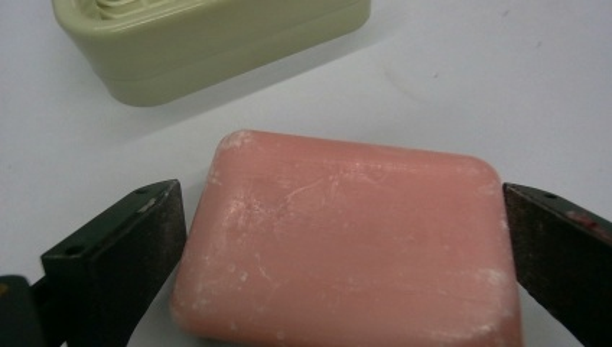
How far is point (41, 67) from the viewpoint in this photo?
0.135 m

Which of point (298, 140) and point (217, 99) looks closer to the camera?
point (298, 140)

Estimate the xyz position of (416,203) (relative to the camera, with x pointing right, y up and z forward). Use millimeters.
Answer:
(26, -7, 74)

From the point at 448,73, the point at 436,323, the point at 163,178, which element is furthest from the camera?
the point at 448,73

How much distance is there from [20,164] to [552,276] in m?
0.167

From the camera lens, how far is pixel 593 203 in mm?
105

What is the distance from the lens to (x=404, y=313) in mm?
64

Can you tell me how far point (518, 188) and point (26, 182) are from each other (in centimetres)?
15.6

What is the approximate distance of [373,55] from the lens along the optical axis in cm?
13.5

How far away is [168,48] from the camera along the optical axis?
10.8cm

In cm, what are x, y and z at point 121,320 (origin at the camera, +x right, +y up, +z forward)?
(-3.7, -2.9, 6.2)

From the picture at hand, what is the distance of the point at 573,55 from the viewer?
0.134 meters

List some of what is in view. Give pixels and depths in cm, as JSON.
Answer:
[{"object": "pink soap bar", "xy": [347, 246], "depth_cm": 7.0}, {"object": "pale green soap dish", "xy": [210, 44], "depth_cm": 11.4}]

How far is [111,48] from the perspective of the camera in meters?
0.101

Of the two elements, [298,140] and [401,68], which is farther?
[401,68]

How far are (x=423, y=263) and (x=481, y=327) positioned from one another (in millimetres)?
16

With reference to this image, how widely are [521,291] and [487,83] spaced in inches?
3.31

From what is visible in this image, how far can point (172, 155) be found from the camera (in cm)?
11.5
